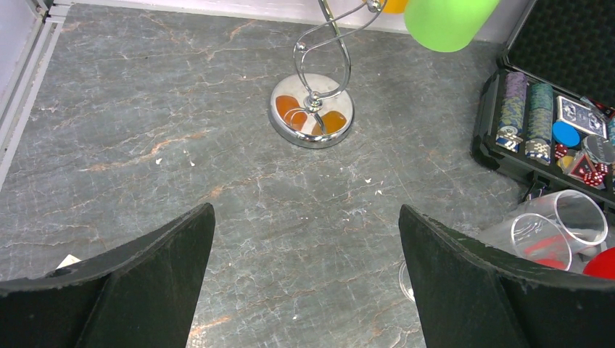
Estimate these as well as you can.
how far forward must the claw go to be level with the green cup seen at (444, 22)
Looks like 23.1 cm.

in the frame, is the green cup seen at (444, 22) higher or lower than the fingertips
In the frame, the green cup seen at (444, 22) appears higher than the fingertips.

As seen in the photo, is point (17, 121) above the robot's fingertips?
Yes.

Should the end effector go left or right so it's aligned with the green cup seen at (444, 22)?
Right!

